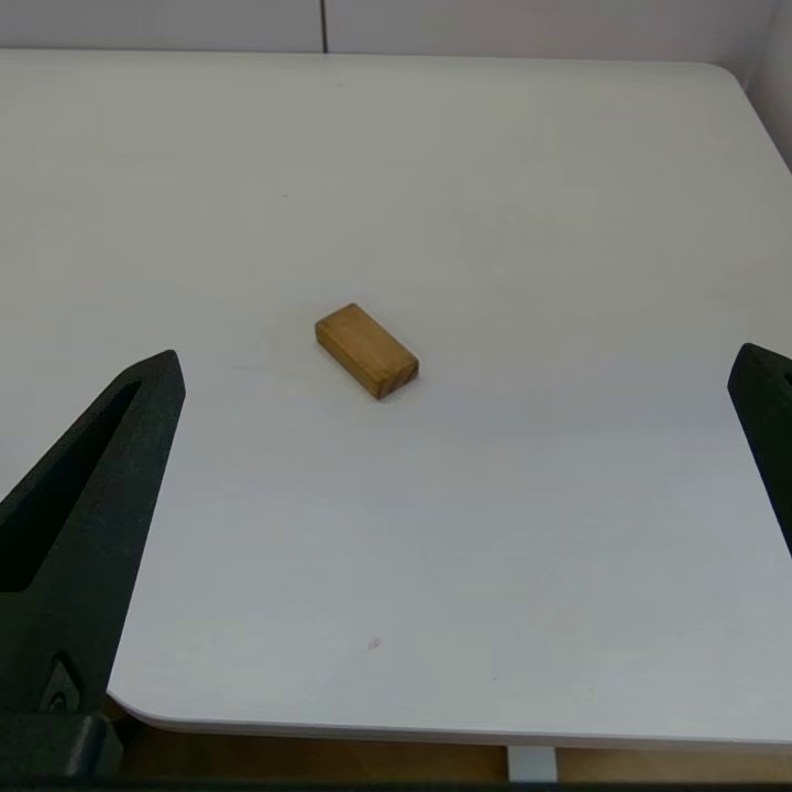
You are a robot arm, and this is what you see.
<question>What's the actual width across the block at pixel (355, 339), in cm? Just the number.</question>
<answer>3.2</answer>
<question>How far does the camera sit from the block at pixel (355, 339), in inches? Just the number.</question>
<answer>15.7</answer>
